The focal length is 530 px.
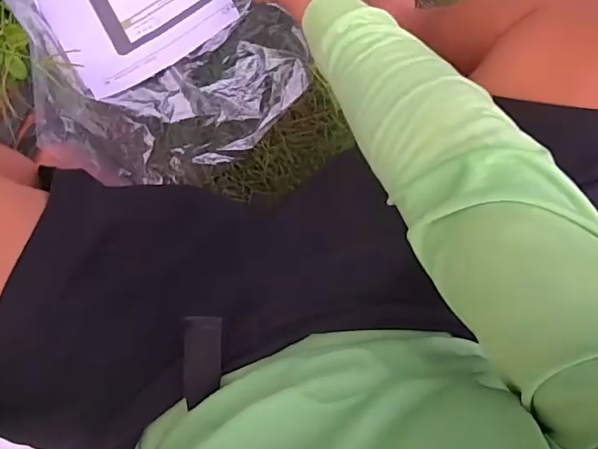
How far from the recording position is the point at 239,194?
2.278ft

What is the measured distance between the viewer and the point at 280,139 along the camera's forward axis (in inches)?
26.60

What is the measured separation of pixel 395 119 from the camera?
0.34 m

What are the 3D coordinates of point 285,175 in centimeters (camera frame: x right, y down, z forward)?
(-1.8, -6.4, 69.5)

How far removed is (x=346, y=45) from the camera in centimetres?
37.8

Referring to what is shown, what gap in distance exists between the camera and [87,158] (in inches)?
22.98

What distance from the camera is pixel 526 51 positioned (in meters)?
0.33

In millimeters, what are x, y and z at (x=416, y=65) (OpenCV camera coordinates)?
(78, -106, 339)

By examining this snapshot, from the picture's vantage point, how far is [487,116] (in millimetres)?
306

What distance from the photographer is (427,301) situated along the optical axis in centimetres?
35.2

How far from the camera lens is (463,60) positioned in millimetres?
394

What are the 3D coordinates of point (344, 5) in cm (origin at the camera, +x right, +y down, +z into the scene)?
(3.5, -17.5, 40.1)
